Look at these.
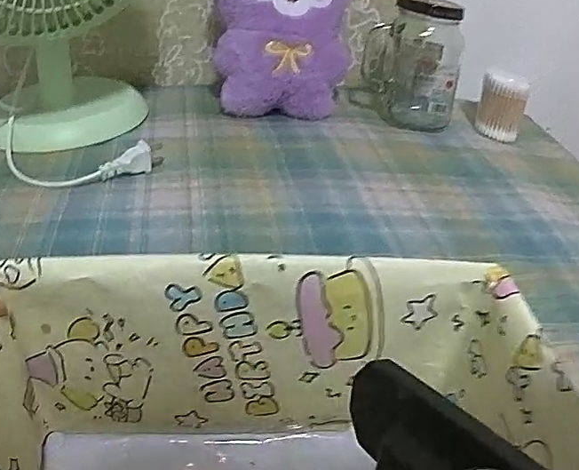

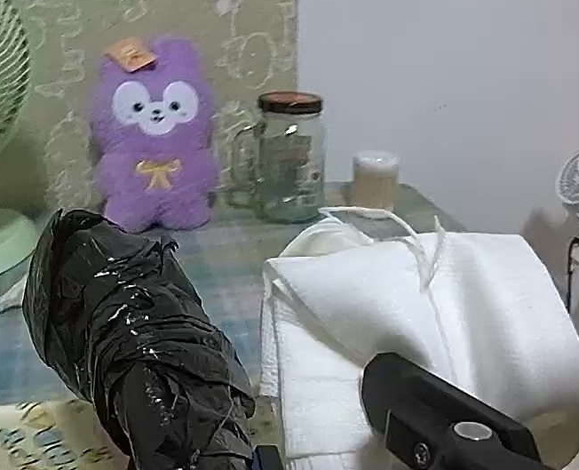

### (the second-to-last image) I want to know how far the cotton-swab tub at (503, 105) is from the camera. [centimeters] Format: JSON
{"value_cm": 58}

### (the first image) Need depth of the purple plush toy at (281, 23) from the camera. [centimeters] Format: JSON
{"value_cm": 51}

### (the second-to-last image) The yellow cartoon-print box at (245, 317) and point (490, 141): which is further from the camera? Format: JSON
{"value": "point (490, 141)"}

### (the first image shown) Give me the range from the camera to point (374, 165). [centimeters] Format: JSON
{"value_cm": 49}

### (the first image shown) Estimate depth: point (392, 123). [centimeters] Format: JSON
{"value_cm": 58}

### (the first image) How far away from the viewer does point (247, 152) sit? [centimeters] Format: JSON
{"value_cm": 48}

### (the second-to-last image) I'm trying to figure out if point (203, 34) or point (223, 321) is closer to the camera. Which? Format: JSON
{"value": "point (223, 321)"}

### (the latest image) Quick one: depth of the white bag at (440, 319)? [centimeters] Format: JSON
{"value_cm": 13}

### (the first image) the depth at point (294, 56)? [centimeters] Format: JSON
{"value_cm": 52}

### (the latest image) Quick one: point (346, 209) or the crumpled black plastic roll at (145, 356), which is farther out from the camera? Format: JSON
{"value": "point (346, 209)"}

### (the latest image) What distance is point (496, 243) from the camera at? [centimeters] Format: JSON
{"value_cm": 14}

